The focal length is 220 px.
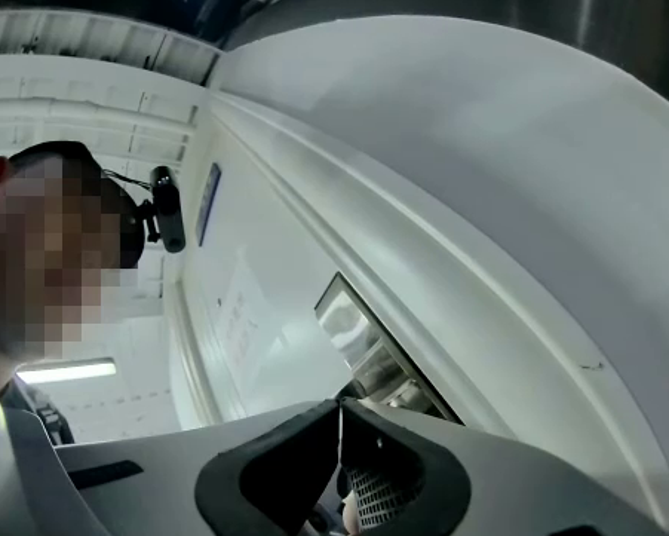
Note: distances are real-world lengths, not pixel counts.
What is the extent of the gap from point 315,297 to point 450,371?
198 millimetres

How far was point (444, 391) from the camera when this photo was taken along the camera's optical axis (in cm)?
15.4

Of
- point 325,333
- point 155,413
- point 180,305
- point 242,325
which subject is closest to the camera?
point 325,333

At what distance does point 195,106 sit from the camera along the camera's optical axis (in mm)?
817

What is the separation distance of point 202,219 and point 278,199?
0.46 meters

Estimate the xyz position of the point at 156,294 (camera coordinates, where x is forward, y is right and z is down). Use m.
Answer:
(1.220, -1.155, 0.151)

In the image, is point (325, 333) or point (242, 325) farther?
point (242, 325)

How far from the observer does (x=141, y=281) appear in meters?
1.12

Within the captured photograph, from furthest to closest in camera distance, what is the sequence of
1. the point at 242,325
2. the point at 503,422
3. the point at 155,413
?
the point at 155,413
the point at 242,325
the point at 503,422

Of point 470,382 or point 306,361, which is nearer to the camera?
point 470,382

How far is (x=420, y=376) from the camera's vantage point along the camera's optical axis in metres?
0.19

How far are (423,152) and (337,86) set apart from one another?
0.18 m

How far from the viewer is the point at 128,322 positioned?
1.08 meters

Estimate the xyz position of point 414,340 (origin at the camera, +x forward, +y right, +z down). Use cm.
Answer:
(17.5, 6.7, 6.0)

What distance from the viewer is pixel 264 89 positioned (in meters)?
0.41

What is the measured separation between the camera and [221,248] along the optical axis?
56.3 centimetres

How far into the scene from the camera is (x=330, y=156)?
23.0 cm

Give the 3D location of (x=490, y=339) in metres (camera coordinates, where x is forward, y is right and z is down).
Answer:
(0.128, 0.105, 0.046)

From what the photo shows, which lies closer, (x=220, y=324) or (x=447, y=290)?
(x=447, y=290)

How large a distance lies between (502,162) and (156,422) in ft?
8.87

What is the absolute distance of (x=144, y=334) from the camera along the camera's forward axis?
117.7 cm

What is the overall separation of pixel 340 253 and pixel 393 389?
0.15 m

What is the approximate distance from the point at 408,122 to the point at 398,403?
0.28m
